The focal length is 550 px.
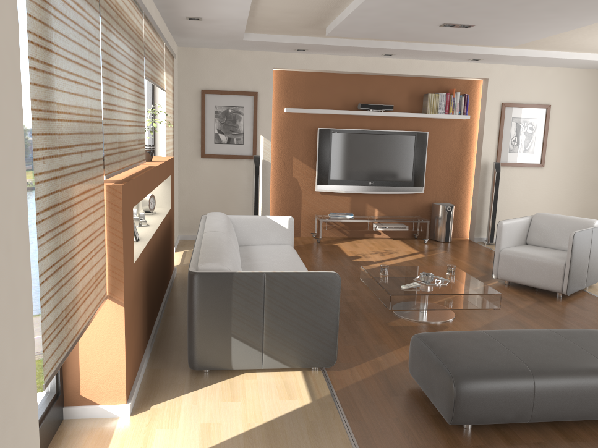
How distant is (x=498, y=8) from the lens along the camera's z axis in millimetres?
4401

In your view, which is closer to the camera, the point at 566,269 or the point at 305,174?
the point at 566,269

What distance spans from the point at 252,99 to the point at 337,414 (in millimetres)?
5130

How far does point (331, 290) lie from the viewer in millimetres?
3318

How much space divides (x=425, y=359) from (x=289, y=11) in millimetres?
3525

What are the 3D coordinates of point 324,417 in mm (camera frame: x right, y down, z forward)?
(134, 1024, 2895)

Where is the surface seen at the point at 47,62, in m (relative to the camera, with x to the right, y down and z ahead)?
(-0.81, -0.52, 1.78)

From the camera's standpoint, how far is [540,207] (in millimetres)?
8069

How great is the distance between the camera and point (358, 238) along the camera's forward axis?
7.96m

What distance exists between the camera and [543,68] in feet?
25.3

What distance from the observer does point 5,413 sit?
58.8 inches

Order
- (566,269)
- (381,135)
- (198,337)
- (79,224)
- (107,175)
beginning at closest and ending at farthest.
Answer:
(79,224) < (107,175) < (198,337) < (566,269) < (381,135)

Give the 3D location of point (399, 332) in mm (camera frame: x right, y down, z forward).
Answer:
(765, 832, 4186)

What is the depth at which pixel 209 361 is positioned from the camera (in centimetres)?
329

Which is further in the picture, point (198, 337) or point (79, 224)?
point (198, 337)

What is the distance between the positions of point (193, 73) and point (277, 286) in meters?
4.64

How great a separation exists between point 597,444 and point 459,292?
1.65 metres

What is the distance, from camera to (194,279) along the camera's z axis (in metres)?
3.20

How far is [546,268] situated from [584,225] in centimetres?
75

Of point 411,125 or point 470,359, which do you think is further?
point 411,125

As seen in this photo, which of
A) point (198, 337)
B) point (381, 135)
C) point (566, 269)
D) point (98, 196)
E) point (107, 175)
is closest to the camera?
point (98, 196)

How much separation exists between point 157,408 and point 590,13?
14.4ft

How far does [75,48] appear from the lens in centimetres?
210
